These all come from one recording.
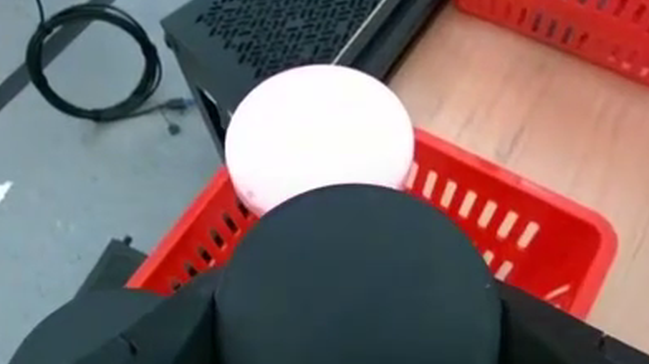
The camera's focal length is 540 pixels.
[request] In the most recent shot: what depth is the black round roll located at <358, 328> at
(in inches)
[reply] Approx. 3.2 in.
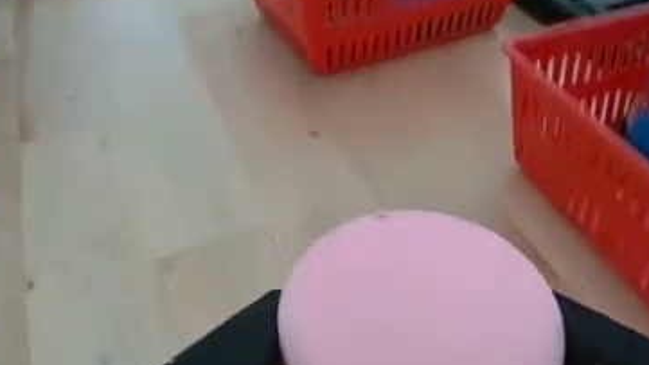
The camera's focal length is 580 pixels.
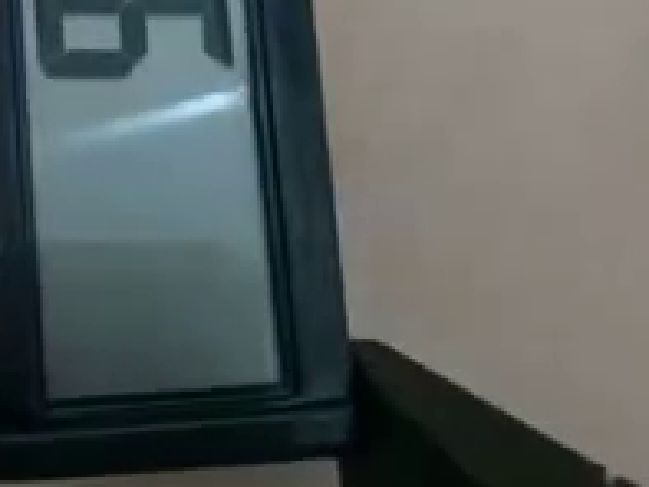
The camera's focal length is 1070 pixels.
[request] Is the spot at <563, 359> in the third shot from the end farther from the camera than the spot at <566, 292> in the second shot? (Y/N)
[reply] N.
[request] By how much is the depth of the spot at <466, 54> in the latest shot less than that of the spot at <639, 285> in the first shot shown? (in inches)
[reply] 2.9 in.
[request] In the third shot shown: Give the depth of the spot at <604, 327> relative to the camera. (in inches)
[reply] Approx. 5.1 in.
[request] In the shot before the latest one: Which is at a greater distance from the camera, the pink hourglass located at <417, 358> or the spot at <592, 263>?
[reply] The spot at <592, 263>.
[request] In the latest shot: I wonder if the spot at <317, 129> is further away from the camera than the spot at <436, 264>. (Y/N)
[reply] N.
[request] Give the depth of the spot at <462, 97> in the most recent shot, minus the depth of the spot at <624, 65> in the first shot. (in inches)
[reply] -4.4 in.
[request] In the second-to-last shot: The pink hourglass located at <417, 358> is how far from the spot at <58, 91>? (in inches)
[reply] Approx. 11.7 in.
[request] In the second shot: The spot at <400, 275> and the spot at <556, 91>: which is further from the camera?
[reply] The spot at <556, 91>.
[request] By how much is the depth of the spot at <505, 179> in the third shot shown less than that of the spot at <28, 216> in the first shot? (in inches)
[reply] 42.5 in.
